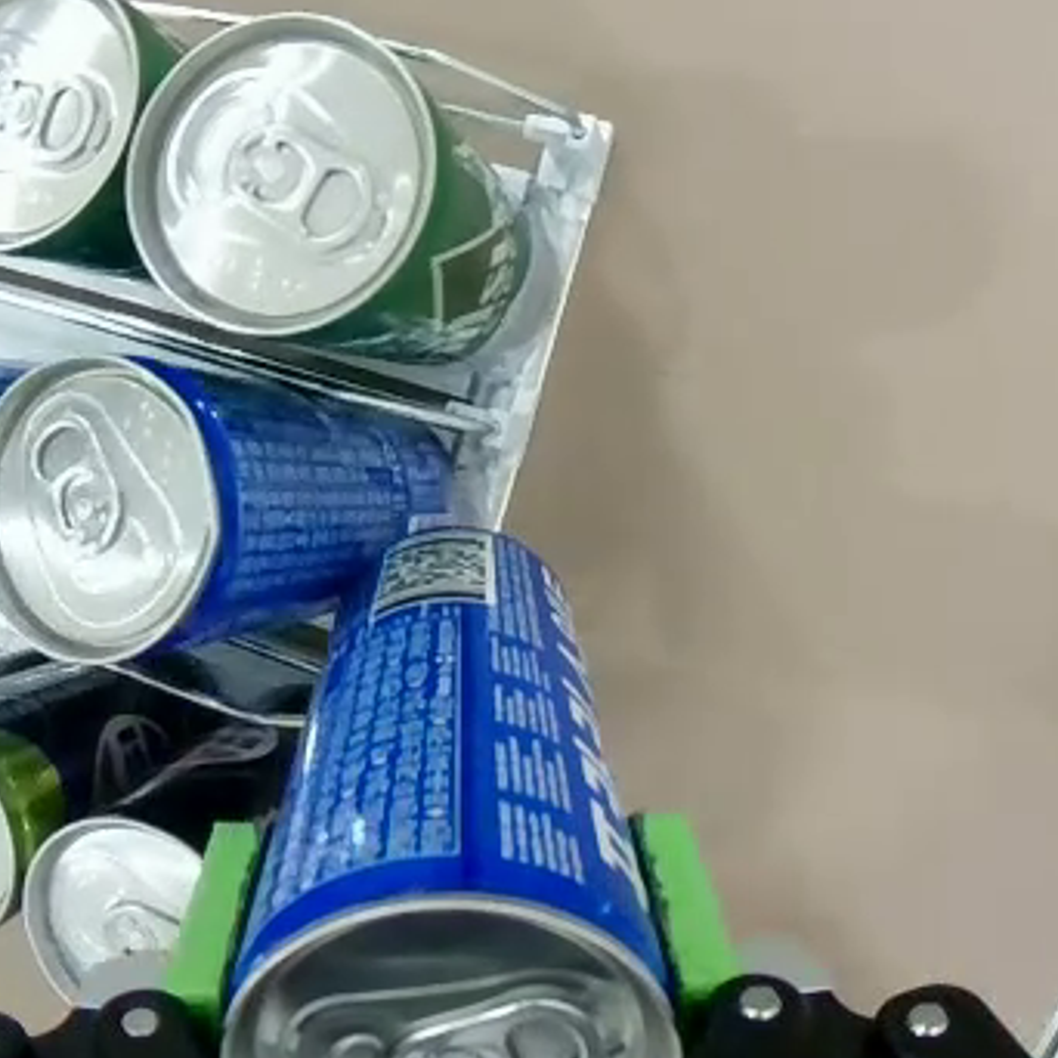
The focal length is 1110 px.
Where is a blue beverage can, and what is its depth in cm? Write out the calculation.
Position in the image: (447, 799)
Edge pixels: (261, 866), (638, 866)
Size in the image = 638 - 261 = 377 px
Actual size ≈ 4.2 cm
Depth = focal length × actual size / size in the image = 1110 × 4.2 / 377 = 12.4 cm
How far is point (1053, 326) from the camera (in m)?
0.274
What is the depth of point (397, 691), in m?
0.144
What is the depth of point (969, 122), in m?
0.273
